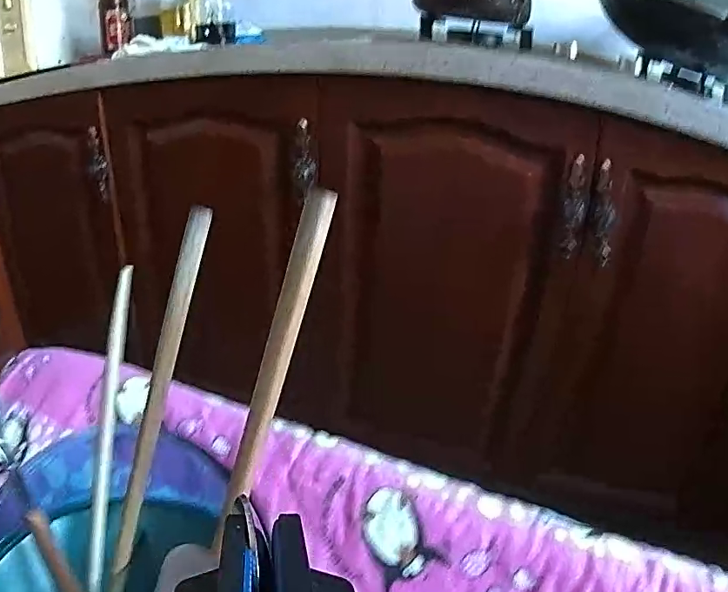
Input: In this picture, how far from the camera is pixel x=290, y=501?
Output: Roughly 27.7 cm
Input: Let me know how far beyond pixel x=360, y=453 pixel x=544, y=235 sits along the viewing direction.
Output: Roughly 44.1 cm
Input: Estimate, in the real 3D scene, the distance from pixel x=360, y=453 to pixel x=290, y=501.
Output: Roughly 4.9 cm
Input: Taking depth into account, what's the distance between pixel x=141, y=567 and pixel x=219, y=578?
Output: Roughly 11.7 cm
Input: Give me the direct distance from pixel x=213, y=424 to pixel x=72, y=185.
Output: Roughly 81.3 cm
